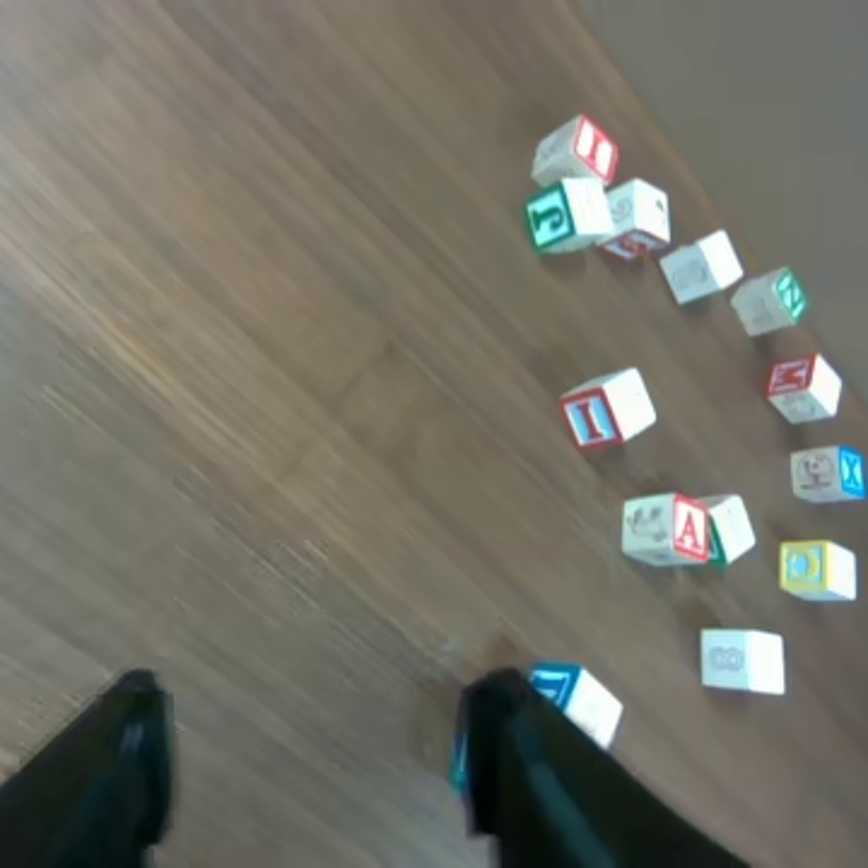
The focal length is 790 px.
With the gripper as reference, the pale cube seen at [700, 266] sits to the right.
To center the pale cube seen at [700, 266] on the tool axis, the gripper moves 0.217m to the right and 0.040m down.
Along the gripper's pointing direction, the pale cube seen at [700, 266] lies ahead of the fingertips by 0.385m.
